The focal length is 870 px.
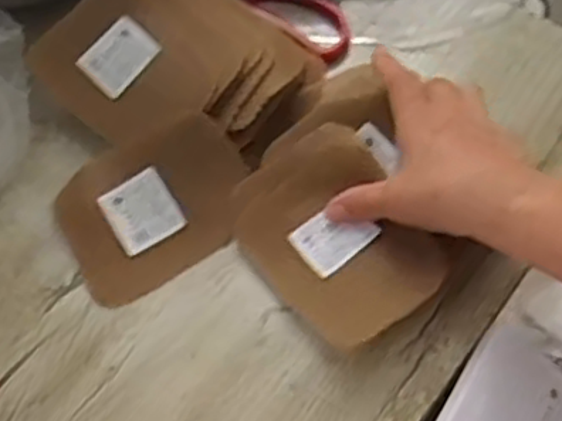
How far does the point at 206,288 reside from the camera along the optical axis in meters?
0.546

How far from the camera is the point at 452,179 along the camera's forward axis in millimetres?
471

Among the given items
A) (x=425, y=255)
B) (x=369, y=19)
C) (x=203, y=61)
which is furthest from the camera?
(x=369, y=19)

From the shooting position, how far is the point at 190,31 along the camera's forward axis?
0.600 metres

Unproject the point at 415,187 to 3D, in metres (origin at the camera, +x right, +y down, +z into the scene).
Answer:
(0.075, -0.013, 0.482)

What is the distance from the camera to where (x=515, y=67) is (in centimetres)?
64.0

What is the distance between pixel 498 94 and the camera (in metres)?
0.623

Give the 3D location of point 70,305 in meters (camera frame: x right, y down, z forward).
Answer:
(-0.132, 0.060, 0.548)

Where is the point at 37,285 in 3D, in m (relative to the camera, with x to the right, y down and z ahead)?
(-0.154, 0.048, 0.555)

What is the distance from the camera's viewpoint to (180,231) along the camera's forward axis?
22.44 inches

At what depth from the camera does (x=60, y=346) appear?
21.07 inches

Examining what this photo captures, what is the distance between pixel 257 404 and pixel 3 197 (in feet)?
0.776

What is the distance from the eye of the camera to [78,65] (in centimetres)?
60.7

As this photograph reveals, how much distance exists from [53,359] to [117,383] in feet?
0.144

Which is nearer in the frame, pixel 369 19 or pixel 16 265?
pixel 16 265

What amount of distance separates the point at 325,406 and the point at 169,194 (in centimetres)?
17.3

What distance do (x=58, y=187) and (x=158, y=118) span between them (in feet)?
0.290

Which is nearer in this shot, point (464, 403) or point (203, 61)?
point (464, 403)

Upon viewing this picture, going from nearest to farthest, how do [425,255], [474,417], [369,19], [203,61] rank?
[474,417], [425,255], [203,61], [369,19]

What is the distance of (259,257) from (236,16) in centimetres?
17.6

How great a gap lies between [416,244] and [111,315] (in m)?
0.195

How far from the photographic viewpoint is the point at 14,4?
0.653m
